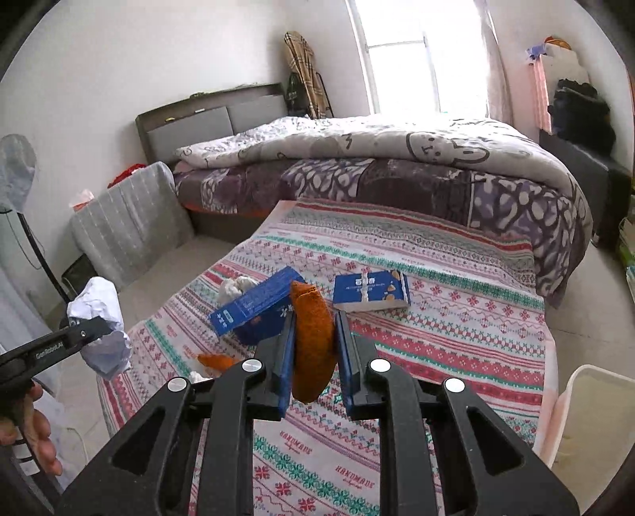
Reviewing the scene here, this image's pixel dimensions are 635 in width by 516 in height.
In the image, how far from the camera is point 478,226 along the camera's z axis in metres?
0.419

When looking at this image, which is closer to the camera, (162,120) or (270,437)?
(270,437)

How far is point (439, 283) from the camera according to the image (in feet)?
1.061

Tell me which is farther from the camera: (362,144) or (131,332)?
(362,144)

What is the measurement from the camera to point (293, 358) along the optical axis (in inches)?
3.78

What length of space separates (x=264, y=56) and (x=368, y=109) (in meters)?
1.276

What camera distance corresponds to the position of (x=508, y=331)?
0.765ft

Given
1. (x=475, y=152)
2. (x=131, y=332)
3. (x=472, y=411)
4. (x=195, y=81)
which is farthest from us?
(x=195, y=81)

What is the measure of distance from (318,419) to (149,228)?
53.03 inches

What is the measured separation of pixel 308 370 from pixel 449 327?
243 millimetres

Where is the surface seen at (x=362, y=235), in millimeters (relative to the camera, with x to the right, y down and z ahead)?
(87, -46, 468)

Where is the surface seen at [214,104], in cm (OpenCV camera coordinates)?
(-85.3, -128.2, 159.3)

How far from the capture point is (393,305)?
31.0cm

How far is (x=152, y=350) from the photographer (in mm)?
323

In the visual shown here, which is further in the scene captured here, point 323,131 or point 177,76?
point 177,76

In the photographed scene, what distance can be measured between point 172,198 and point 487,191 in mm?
1430

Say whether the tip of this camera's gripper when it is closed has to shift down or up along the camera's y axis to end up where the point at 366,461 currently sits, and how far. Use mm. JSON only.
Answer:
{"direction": "down", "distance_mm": 153}

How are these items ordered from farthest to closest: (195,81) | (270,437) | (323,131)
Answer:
(195,81)
(323,131)
(270,437)

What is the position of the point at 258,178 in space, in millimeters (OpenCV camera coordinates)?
(-204, -280, 793)

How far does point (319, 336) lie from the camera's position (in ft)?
0.327

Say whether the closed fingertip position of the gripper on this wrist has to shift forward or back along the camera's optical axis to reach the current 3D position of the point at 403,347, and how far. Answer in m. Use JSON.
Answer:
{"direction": "forward", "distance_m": 0.136}

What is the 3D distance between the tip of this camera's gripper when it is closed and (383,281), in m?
0.223

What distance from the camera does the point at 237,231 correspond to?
3.469 feet

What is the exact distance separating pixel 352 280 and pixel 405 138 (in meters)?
0.424

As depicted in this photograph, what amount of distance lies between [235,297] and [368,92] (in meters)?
2.669

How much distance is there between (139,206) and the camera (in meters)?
1.049

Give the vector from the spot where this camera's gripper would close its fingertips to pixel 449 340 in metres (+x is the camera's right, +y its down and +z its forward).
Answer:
(0.158, 0.062, 0.126)
